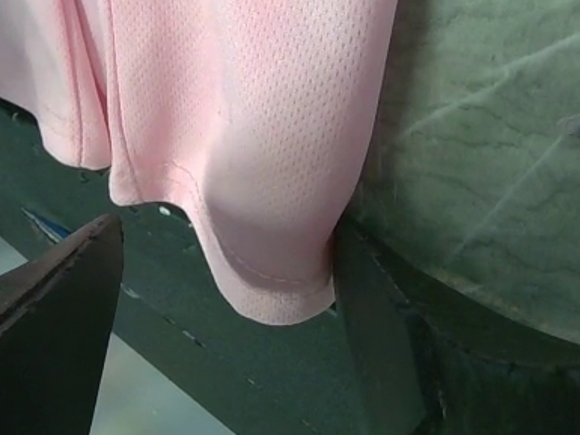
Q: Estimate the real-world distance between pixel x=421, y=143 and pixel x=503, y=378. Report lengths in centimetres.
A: 7.5 centimetres
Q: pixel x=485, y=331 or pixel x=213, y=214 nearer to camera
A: pixel x=485, y=331
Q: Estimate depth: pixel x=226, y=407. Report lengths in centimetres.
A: 26.5 centimetres
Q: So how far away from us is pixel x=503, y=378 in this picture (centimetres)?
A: 5.3 centimetres
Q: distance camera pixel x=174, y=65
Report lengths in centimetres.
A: 14.9 centimetres
